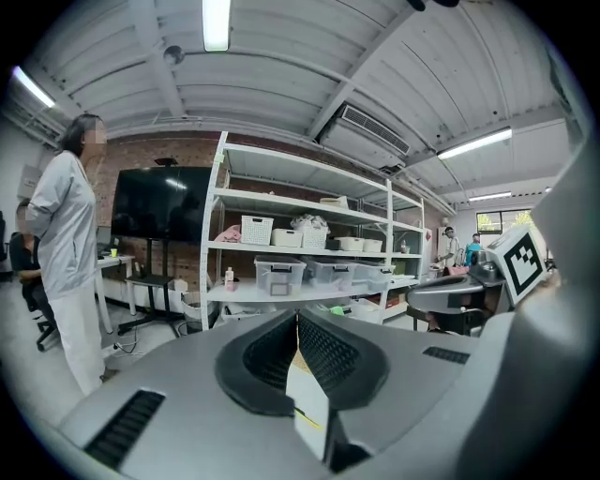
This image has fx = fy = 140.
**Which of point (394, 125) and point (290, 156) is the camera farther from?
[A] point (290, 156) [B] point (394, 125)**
B

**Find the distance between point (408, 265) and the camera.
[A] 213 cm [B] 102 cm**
A

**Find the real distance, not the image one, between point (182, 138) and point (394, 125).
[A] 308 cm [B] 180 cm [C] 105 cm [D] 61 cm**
A

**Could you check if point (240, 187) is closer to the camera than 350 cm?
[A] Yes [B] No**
A

